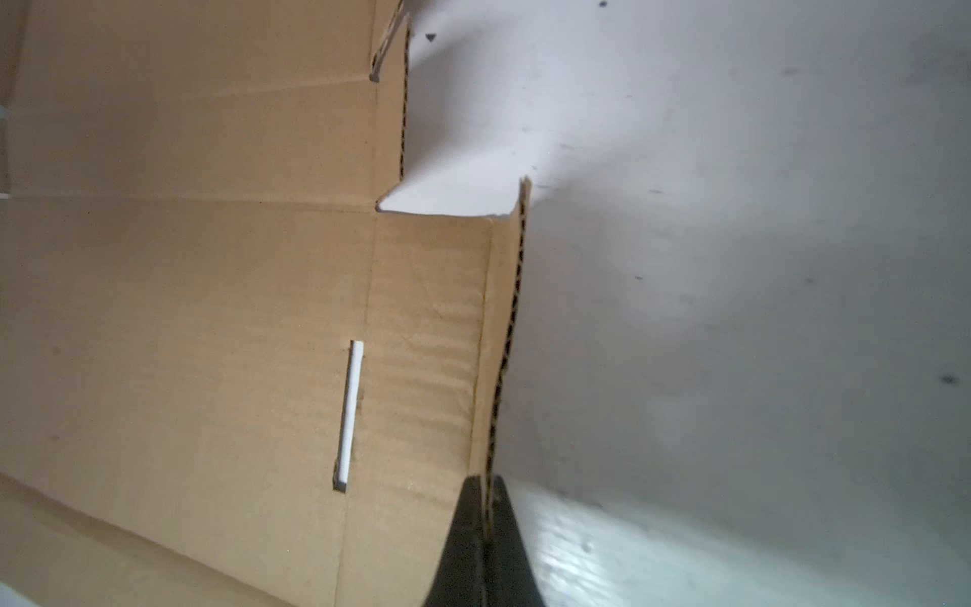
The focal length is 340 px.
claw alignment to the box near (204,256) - 0.133 m left; 0.031 m up
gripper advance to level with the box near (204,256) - 0.095 m
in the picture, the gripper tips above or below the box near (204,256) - below
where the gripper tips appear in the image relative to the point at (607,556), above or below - above
